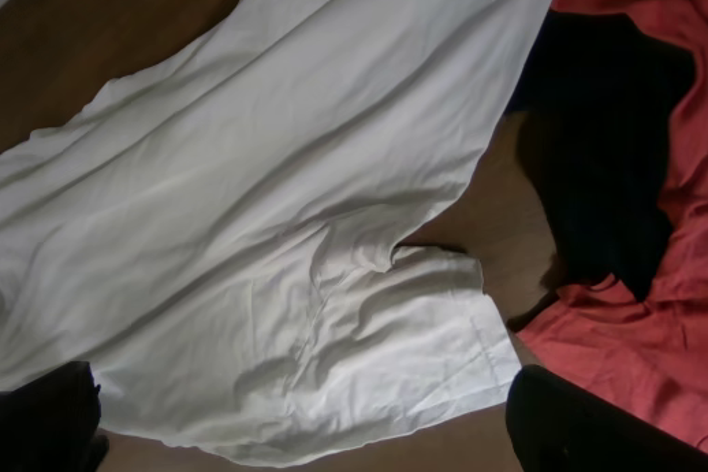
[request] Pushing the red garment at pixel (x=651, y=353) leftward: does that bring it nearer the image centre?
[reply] yes
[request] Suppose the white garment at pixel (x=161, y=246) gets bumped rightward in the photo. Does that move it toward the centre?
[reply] yes
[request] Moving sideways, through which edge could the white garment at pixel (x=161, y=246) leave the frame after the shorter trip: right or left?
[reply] left
